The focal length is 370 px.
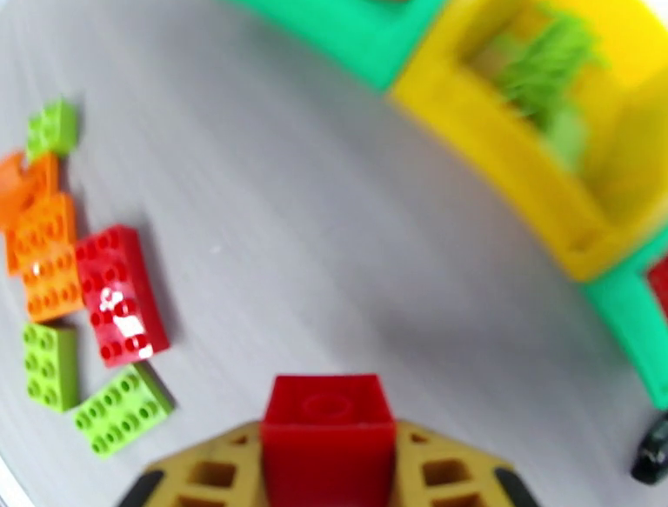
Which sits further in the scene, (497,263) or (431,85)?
(497,263)

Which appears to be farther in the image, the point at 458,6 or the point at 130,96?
the point at 130,96

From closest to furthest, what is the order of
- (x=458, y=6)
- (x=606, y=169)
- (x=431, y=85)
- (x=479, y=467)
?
(x=479, y=467) → (x=458, y=6) → (x=431, y=85) → (x=606, y=169)

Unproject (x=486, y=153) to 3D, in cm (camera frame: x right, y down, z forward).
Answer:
(6.1, -4.0, 13.2)

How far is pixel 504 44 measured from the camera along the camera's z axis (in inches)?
5.99

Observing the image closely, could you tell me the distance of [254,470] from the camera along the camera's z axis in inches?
2.51

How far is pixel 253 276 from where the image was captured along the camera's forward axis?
0.16 meters

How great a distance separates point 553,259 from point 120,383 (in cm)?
23.0

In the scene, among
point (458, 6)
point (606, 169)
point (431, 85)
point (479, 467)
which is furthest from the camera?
point (606, 169)

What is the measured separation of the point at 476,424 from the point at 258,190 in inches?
6.26

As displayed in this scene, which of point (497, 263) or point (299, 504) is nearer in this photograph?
point (299, 504)

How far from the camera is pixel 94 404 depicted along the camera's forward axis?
5.75 inches

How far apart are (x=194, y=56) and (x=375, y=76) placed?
0.11 metres

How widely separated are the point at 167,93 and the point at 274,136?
7.2 cm

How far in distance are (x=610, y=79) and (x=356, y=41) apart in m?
0.20

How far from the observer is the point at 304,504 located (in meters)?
0.07

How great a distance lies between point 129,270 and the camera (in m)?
0.15

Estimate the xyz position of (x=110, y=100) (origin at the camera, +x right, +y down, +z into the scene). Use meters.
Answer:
(-0.135, -0.093, 0.172)

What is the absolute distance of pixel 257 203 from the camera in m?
0.17

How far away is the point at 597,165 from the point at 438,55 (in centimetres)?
12.8

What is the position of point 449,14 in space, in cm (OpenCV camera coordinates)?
(4.3, -8.9, 10.7)

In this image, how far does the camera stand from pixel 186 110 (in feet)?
0.56

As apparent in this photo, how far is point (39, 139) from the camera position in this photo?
150mm
